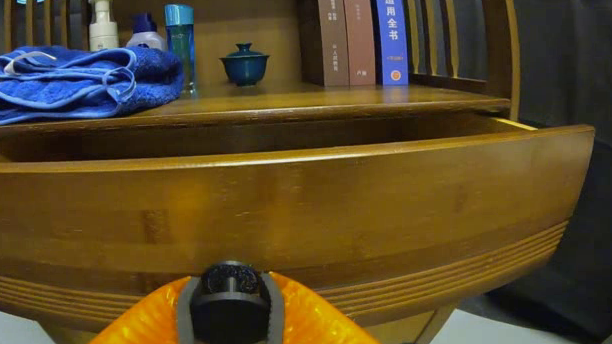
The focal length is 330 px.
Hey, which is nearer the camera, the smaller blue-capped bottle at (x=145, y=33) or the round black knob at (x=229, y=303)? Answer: Pretty sure it's the round black knob.
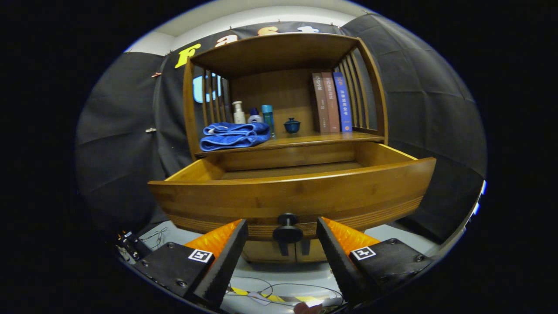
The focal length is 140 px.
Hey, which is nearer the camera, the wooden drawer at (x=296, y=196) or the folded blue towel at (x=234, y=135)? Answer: Pretty sure it's the wooden drawer.
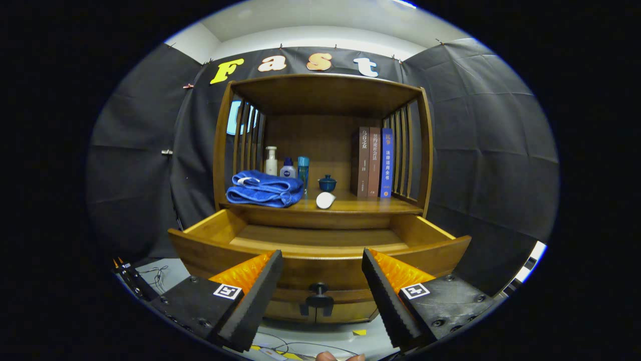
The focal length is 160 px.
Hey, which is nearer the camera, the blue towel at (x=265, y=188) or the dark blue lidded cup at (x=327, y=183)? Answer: Pretty sure it's the blue towel.
